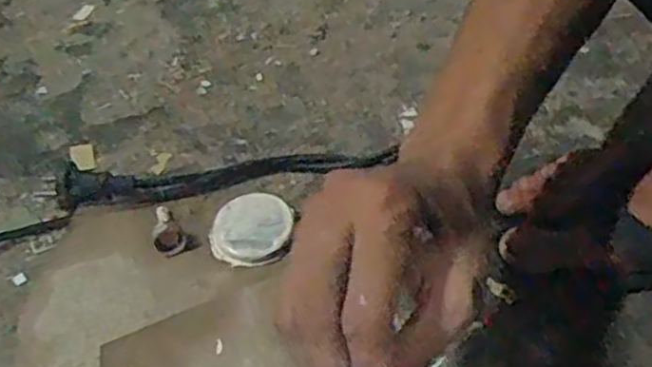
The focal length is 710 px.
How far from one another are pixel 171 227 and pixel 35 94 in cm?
19.1

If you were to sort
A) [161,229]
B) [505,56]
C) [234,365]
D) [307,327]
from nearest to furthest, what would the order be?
[307,327] → [505,56] → [234,365] → [161,229]

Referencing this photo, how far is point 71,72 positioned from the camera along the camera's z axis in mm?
584

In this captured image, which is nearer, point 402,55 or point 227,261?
point 227,261

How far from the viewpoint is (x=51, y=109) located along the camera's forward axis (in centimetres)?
56.0

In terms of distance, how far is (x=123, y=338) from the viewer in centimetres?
43.8

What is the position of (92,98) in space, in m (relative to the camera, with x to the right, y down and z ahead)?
(-0.190, -0.069, 0.572)

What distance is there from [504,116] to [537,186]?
0.15m

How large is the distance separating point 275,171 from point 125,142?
0.395ft

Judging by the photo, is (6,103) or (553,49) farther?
(6,103)

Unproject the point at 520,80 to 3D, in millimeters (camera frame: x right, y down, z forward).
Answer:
(94, -50, 342)

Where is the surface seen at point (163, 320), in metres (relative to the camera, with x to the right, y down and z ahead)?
(-0.102, 0.086, 0.446)

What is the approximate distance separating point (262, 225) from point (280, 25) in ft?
0.75

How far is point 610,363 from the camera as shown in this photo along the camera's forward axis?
0.43 meters

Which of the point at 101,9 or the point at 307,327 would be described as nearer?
the point at 307,327

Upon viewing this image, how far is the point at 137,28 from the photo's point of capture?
62.2cm

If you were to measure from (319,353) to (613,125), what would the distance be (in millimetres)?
379

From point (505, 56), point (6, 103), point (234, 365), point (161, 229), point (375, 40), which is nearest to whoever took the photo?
point (505, 56)

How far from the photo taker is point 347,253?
0.27 meters

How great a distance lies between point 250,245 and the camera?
47.8 centimetres

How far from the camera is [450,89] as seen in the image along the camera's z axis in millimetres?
346

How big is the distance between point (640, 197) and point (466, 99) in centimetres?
16.1

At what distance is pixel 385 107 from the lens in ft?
1.86
